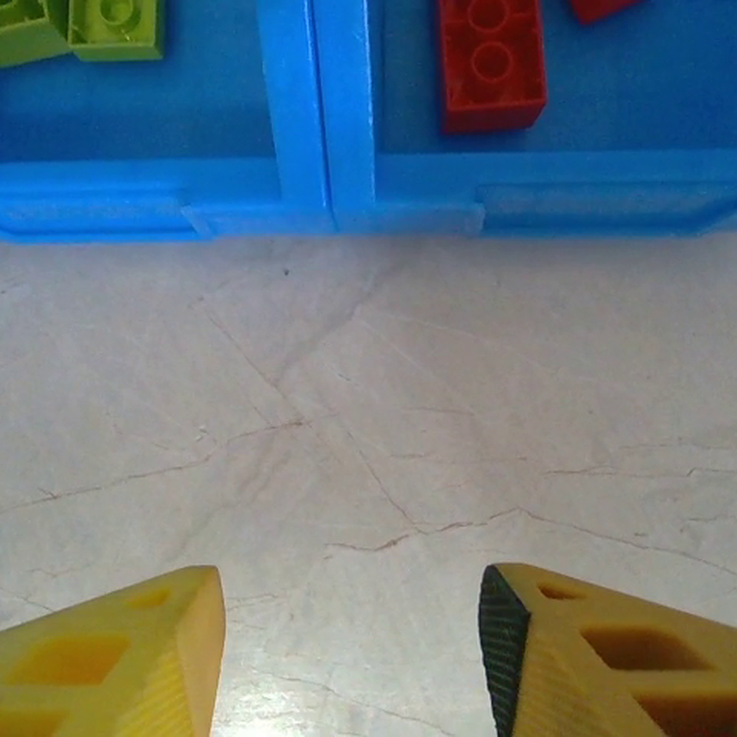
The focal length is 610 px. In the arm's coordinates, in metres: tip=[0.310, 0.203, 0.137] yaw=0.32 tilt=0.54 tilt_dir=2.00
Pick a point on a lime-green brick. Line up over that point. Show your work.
Lime-green brick: pixel (14, 31)
Going straight down, the gripper lands at: (372, 497)
Error right in the image ≈ -0.119 m
Error up in the image ≈ 0.160 m
Image right, in the arm's axes = (cos(yaw), sin(yaw)) = (cos(0.32), sin(0.32)) = (0.949, 0.315)
Image up, in the arm's axes = (-sin(yaw), cos(yaw)) = (-0.315, 0.949)
Move = error right · image right + error up · image up = -0.119 · (0.949, 0.315) + 0.160 · (-0.315, 0.949) = (-0.163, 0.114) m
New position = tip + move = (0.310, 0.203) + (-0.163, 0.114) = (0.147, 0.317) m
Length of the move = √((-0.163)² + 0.114²) = 0.199 m
Lined up already (within 0.02 m)? 0.199 ≥ 0.02, so no
